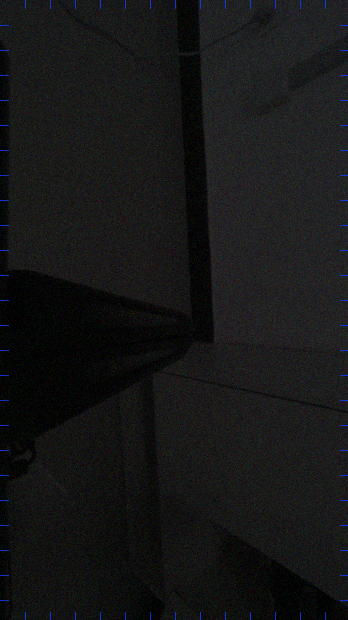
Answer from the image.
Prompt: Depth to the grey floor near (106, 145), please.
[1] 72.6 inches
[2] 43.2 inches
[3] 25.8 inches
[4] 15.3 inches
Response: 3

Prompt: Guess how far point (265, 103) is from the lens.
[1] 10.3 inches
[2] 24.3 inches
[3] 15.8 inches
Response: 2

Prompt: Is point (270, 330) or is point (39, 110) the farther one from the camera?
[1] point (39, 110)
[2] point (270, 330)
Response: 2

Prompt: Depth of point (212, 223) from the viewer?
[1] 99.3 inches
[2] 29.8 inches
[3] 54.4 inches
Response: 2

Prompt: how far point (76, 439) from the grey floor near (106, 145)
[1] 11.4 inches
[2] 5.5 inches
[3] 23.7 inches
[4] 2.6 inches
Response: 3

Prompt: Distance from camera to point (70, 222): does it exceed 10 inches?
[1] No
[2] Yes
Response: 2

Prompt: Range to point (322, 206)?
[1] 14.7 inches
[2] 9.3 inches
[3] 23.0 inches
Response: 3

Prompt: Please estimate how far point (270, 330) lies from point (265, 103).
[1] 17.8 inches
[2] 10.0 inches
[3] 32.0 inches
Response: 1

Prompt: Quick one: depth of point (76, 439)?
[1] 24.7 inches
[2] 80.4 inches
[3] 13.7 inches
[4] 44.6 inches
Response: 1

